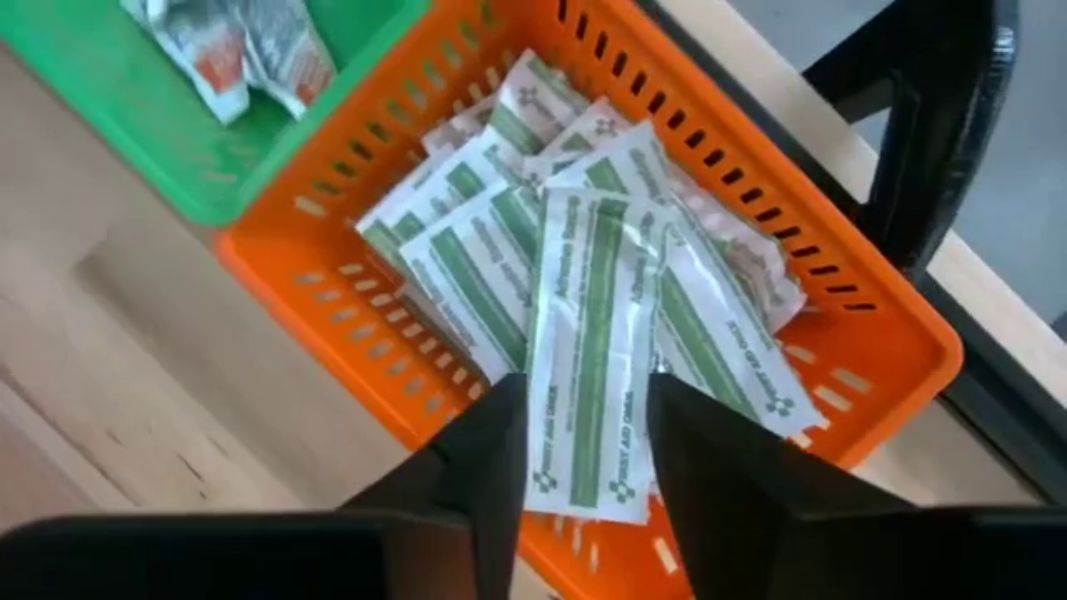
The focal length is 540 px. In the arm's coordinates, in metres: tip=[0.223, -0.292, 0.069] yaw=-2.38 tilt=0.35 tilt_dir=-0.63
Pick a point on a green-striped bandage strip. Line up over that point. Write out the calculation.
Green-striped bandage strip: pixel (582, 360)
Going straight down, the gripper lands at: (592, 370)
Error right in the image ≈ -0.003 m
Error up in the image ≈ 0.003 m
Image right, in the arm's axes = (cos(yaw), sin(yaw)) = (cos(-2.38), sin(-2.38)) = (-0.724, -0.690)
Image up, in the arm's axes = (-sin(yaw), cos(yaw)) = (0.690, -0.724)
Move = error right × image right + error up × image up = -0.003 × (-0.724, -0.690) + 0.003 × (0.690, -0.724) = (0.004, 0.000) m
Target = tip + move = (0.223, -0.292) + (0.004, 0.000) = (0.227, -0.292) m
Distance to move = √(0.004² + 0.000²) = 0.004 m
Lined up before the move (within 0.02 m)? 0.004 < 0.02, so yes
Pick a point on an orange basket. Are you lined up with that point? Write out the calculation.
Orange basket: pixel (867, 360)
Going straight down, the gripper lands at: (592, 370)
Error right in the image ≈ 0.072 m
Error up in the image ≈ 0.002 m
Image right, in the arm's axes = (cos(yaw), sin(yaw)) = (cos(-2.38), sin(-2.38)) = (-0.724, -0.690)
Image up, in the arm's axes = (-sin(yaw), cos(yaw)) = (0.690, -0.724)
Move = error right × image right + error up × image up = 0.072 × (-0.724, -0.690) + 0.002 × (0.690, -0.724) = (-0.051, -0.051) m
Target = tip + move = (0.223, -0.292) + (-0.051, -0.051) = (0.172, -0.343) m
Distance to move = √((-0.051)² + (-0.051)²) = 0.072 m
Lined up (within 0.02 m)? 0.072 ≥ 0.02, so no
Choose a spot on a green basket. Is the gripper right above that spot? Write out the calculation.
Green basket: pixel (184, 142)
Going straight down, the gripper lands at: (592, 370)
Error right in the image ≈ -0.110 m
Error up in the image ≈ 0.060 m
Image right, in the arm's axes = (cos(yaw), sin(yaw)) = (cos(-2.38), sin(-2.38)) = (-0.724, -0.690)
Image up, in the arm's axes = (-sin(yaw), cos(yaw)) = (0.690, -0.724)
Move = error right × image right + error up × image up = -0.110 × (-0.724, -0.690) + 0.060 × (0.690, -0.724) = (0.121, 0.032) m
Target = tip + move = (0.223, -0.292) + (0.121, 0.032) = (0.344, -0.260) m
Distance to move = √(0.121² + 0.032²) = 0.125 m
Lined up (within 0.02 m)? 0.125 ≥ 0.02, so no
